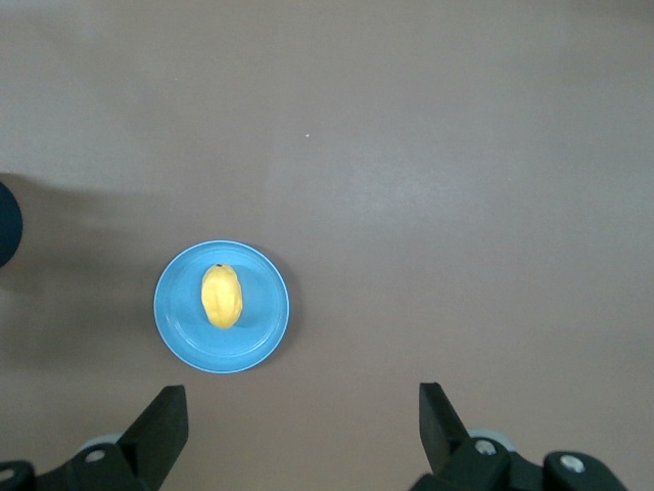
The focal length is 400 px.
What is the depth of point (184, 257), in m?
0.576
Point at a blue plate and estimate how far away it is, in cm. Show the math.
Location: (215, 350)
Opposite edges: (154, 306), (288, 306)
Apparent span = 288 − 154 = 134 px
Physical span ≈ 19.6 cm
Distance from the camera = focal length × physical span ÷ apparent span = 400 × 19.6 ÷ 134 = 58.5 cm
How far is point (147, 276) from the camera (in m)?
0.596
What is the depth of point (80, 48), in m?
0.569
